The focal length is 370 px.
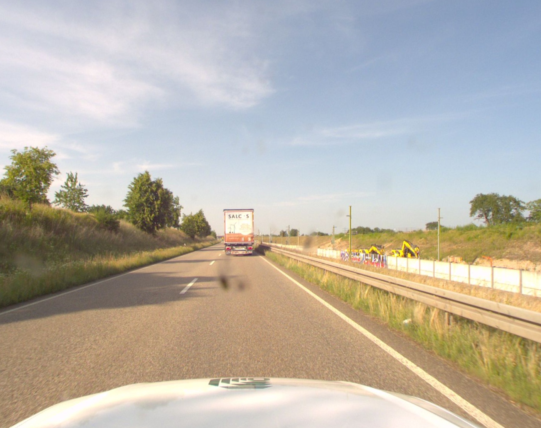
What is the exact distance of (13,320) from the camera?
7.08m

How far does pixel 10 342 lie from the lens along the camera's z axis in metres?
5.34

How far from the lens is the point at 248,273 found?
54.0 ft

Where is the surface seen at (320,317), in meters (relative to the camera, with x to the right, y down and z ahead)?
(0.92, 1.98, 7.26)

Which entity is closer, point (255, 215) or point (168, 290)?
point (168, 290)

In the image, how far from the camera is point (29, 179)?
67.6ft

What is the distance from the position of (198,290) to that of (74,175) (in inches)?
2760

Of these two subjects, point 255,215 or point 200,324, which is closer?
point 200,324

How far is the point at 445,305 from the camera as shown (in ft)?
18.5

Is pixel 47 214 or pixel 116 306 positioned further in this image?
pixel 47 214

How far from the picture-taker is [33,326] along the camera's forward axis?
6372mm

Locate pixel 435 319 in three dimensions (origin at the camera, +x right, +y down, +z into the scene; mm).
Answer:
(2472, 1593, 5899)

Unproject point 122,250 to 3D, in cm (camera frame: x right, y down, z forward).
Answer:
(-1201, 293, 2892)

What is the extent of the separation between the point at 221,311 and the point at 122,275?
10.1 meters

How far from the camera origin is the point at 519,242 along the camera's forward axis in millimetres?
61278

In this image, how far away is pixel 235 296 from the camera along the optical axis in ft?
32.3

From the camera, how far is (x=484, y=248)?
65.0 metres

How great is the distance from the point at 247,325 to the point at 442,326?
3020 millimetres

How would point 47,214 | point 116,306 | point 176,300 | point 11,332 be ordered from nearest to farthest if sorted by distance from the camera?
point 11,332 < point 116,306 < point 176,300 < point 47,214

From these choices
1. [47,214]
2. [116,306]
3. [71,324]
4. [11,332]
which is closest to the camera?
[11,332]

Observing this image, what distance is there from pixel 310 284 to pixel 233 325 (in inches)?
236

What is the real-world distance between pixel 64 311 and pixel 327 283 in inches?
270

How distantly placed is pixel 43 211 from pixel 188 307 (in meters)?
19.9
